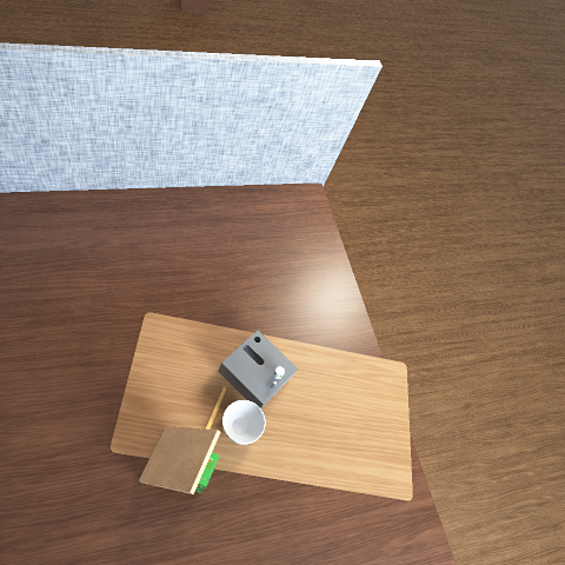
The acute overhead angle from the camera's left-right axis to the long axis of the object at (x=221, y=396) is 71°.
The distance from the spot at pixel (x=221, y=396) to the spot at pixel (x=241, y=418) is 66 millimeters.
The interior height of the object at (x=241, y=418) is 43 millimeters.
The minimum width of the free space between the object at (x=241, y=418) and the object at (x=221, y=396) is 25 millimeters.
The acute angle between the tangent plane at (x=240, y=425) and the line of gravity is 89°.
